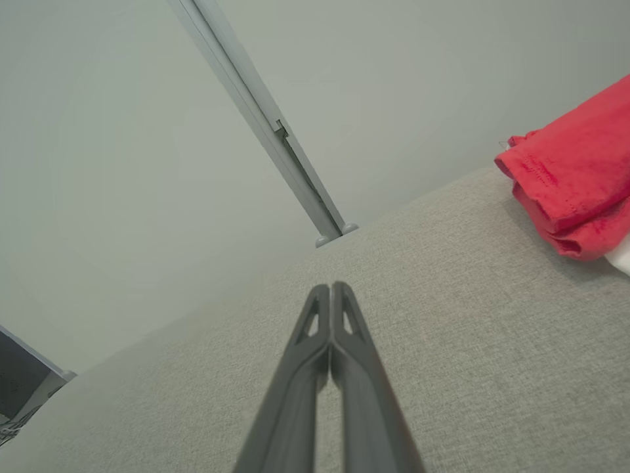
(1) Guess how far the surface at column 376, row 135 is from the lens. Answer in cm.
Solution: Approximately 65.3 centimetres
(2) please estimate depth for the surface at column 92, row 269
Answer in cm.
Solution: Approximately 83.6 centimetres
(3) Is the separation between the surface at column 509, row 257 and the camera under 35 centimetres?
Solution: Yes
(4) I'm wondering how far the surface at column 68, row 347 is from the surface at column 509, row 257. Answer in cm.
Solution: Approximately 120.6 centimetres
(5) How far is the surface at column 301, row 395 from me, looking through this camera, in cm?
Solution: Approximately 6.5 centimetres
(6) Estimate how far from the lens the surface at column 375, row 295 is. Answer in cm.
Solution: Approximately 26.5 centimetres
